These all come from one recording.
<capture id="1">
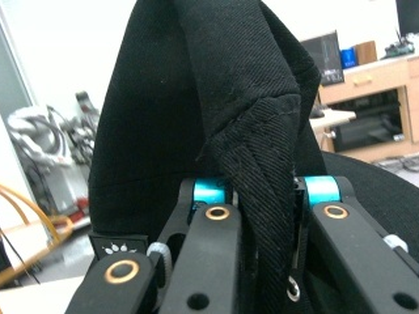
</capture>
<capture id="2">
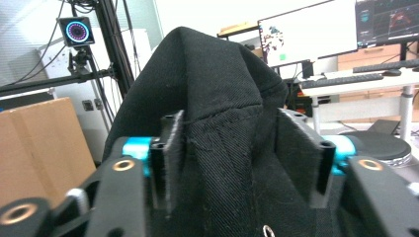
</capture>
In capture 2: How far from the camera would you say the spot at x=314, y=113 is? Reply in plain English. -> In camera coordinates, the spot at x=314, y=113 has a depth of 1.68 metres.
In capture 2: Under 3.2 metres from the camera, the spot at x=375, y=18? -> Yes.
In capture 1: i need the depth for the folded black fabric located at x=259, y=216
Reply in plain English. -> The folded black fabric located at x=259, y=216 is at a depth of 0.08 metres.
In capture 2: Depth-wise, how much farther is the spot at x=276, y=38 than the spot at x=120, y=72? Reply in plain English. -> The front-to-back separation from the spot at x=120, y=72 back to the spot at x=276, y=38 is 0.32 metres.
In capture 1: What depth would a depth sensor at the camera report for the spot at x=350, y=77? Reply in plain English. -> The image puts the spot at x=350, y=77 at a depth of 2.31 metres.
